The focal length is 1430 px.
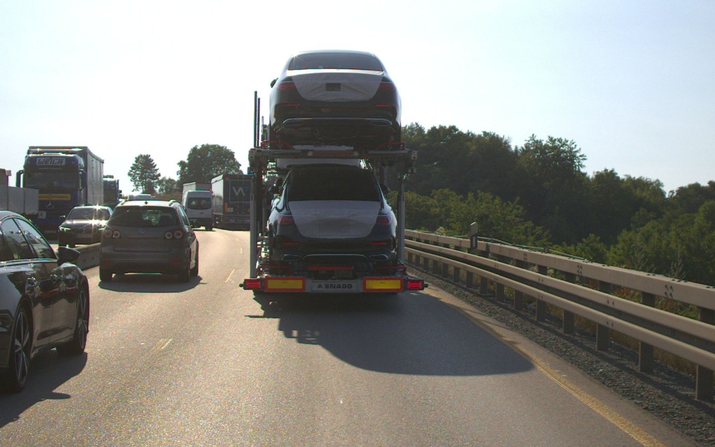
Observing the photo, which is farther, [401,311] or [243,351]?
[401,311]

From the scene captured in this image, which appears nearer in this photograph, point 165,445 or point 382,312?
point 165,445

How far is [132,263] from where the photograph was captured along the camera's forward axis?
26618mm

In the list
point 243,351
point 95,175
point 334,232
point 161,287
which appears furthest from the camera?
point 95,175

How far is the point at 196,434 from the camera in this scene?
914 centimetres

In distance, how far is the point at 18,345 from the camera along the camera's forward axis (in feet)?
34.9

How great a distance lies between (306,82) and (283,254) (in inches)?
162

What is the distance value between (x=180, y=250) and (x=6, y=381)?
16.5m

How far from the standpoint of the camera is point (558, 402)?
443 inches

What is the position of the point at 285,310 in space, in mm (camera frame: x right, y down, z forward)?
(-981, 1183, 19628)

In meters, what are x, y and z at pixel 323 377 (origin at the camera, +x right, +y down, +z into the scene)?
(-0.30, 1.36, 12.72)

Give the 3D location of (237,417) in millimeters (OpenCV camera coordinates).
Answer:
(-862, 1373, 10244)

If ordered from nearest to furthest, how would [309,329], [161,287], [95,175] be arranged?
[309,329]
[161,287]
[95,175]

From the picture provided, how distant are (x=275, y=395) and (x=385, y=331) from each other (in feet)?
19.0

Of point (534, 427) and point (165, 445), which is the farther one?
point (534, 427)

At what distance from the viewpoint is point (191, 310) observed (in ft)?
66.3

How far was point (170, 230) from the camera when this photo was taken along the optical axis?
87.6 feet

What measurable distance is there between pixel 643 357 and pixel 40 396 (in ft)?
21.2

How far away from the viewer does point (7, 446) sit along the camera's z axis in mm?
9260

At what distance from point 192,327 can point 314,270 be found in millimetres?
4849

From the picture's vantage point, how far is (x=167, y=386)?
39.0 ft

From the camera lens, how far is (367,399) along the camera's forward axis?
1116 centimetres

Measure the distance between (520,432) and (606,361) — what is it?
14.2 feet
